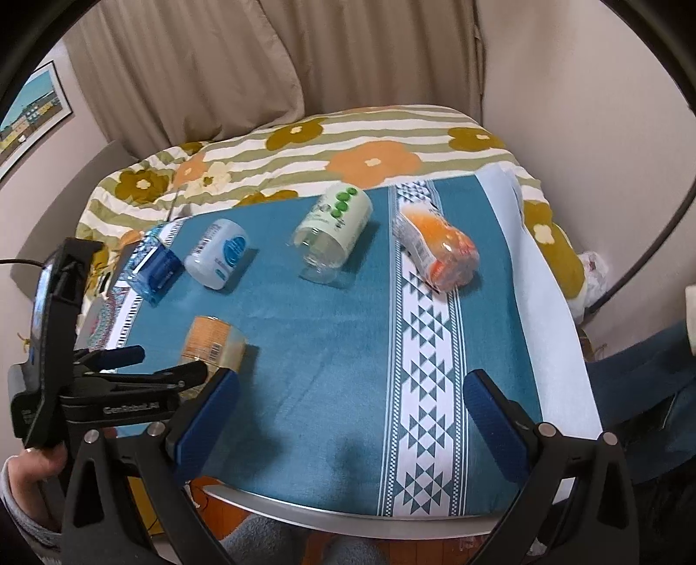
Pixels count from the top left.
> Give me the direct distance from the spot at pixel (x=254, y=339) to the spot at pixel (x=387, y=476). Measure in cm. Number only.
18.9
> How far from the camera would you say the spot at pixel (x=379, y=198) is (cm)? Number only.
36.1
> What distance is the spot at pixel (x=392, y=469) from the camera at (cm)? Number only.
18.0
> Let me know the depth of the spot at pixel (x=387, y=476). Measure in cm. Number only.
17.7
